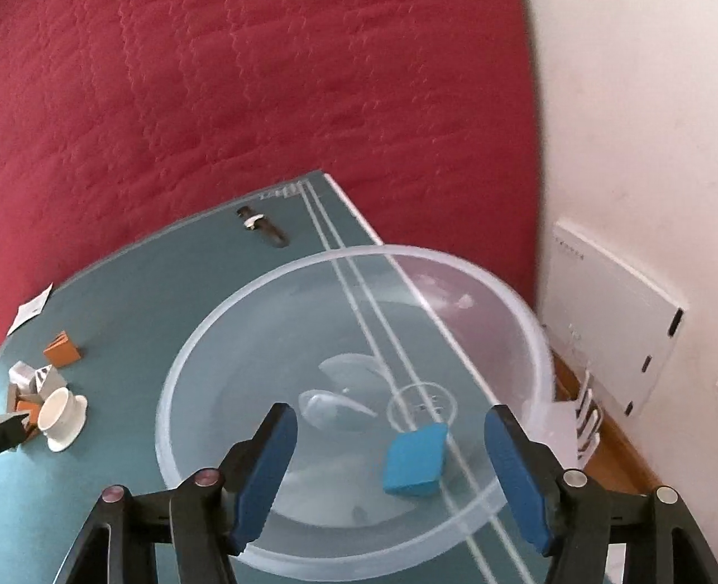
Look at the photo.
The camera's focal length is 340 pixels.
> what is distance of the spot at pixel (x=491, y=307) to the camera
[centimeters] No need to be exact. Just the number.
20
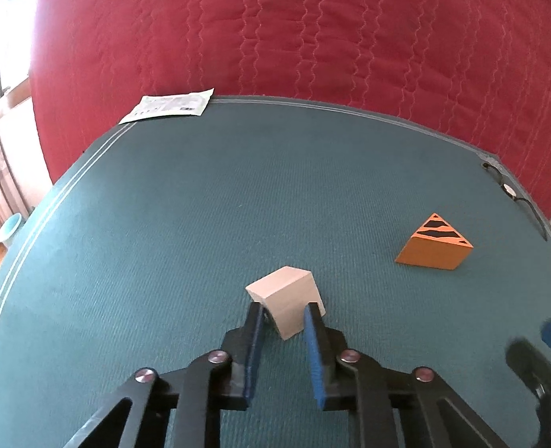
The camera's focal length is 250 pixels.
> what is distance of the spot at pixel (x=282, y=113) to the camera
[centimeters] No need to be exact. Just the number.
34
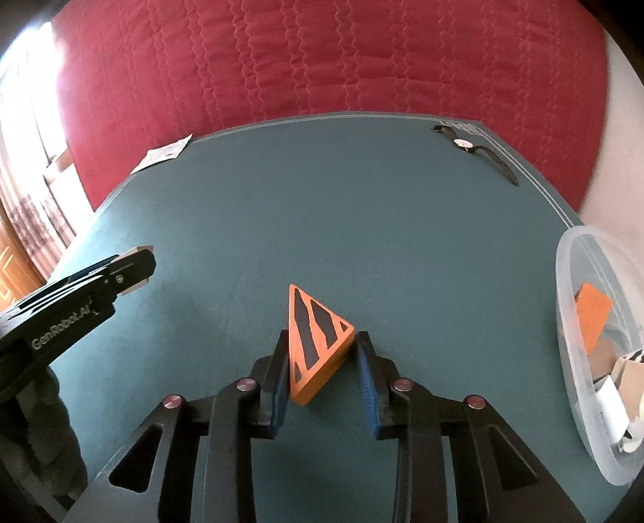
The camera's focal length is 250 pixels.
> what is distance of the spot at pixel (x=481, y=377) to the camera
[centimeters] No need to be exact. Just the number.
11
